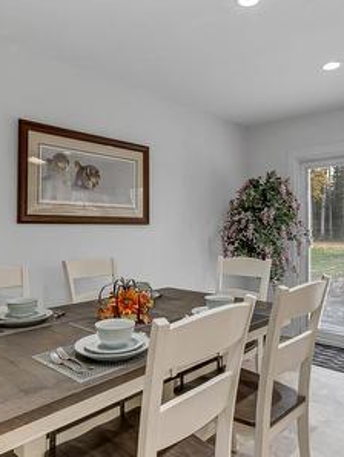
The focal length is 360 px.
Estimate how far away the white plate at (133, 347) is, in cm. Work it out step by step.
Opposite edges: (84, 347), (147, 344)
True size ≈ 21.3 cm
Apparent size = √((147 - 84)² + (347 - 344)²) = 63 px
Depth = focal length × true size / apparent size = 360 × 21.3 / 63 = 121.7 cm
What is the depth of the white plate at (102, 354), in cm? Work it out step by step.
Opposite edges: (73, 348), (148, 346)
True size ≈ 25.3 cm
Apparent size = √((148 - 73)² + (348 - 346)²) = 75 px
Depth = focal length × true size / apparent size = 360 × 25.3 / 75 = 121.4 cm
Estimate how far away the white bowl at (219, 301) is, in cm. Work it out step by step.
Opposite edges: (205, 304), (234, 297)
True size ≈ 14.7 cm
Apparent size = √((234 - 205)² + (304 - 297)²) = 30 px
Depth = focal length × true size / apparent size = 360 × 14.7 / 30 = 176.4 cm
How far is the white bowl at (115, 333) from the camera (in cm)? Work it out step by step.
Opposite edges: (95, 330), (134, 330)
True size ≈ 13.1 cm
Apparent size = 134 - 95 = 39 px
Depth = focal length × true size / apparent size = 360 × 13.1 / 39 = 120.9 cm
